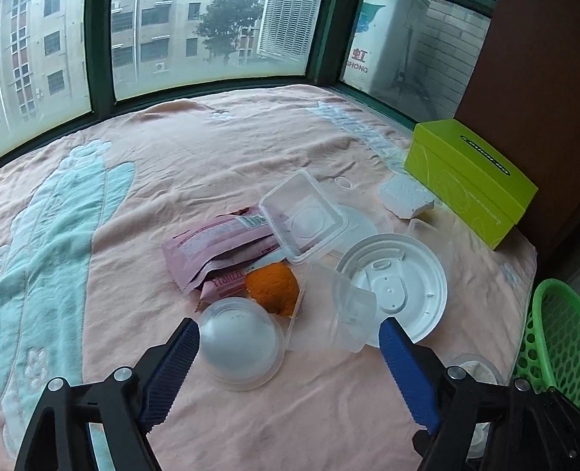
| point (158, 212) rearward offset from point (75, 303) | 8.2 cm. |
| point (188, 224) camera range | 24.8 cm. |
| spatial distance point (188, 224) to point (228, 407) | 17.4 cm. |
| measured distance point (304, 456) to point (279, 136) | 41.3 cm. |
